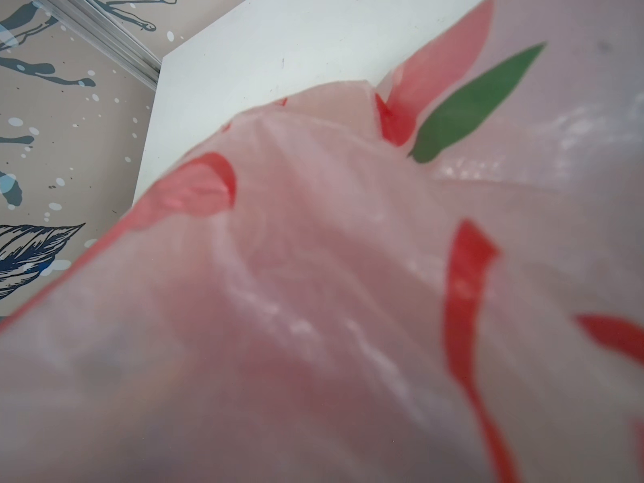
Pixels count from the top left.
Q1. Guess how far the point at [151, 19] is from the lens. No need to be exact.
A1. Approx. 45 centimetres

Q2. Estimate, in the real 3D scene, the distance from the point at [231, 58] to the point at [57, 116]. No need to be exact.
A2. Approx. 30 centimetres

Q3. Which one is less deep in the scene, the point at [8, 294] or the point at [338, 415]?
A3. The point at [338, 415]

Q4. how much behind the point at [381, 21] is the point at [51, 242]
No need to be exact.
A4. Approx. 11 centimetres

